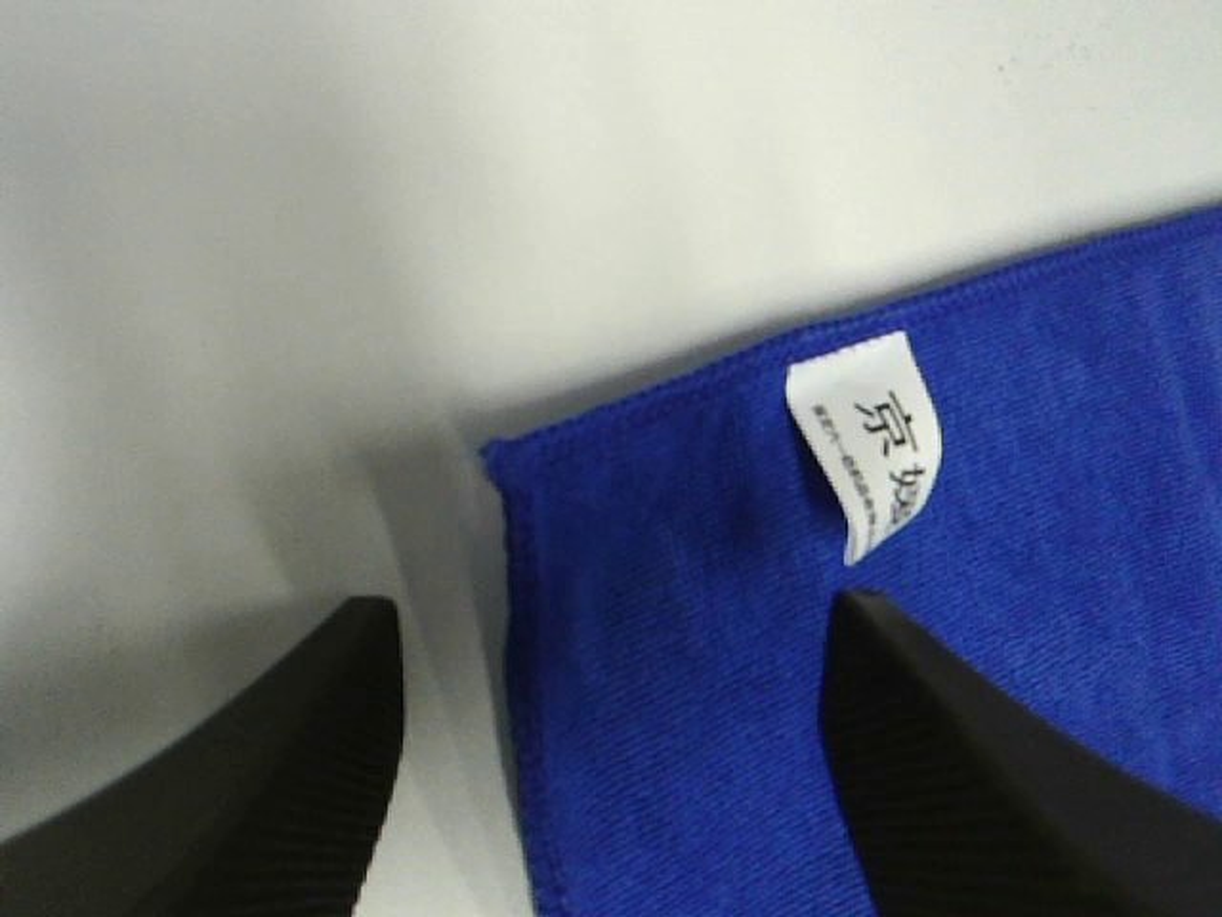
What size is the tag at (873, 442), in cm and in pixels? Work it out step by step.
Real span: about 2.9 cm
Opposite edges: (841, 351), (903, 523)
Apparent span = sqrt((903 - 841)^2 + (523 - 351)^2) = 183 px
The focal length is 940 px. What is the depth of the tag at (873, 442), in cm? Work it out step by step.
Depth = focal length * real span / apparent span = 940 * 2.9 / 183 = 14.9 cm
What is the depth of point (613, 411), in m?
0.133
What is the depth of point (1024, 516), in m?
0.173
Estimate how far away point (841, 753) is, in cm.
11.4
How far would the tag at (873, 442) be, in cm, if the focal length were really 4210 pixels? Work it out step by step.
Depth = focal length * real span / apparent span = 4210 * 2.9 / 183 = 66.7 cm
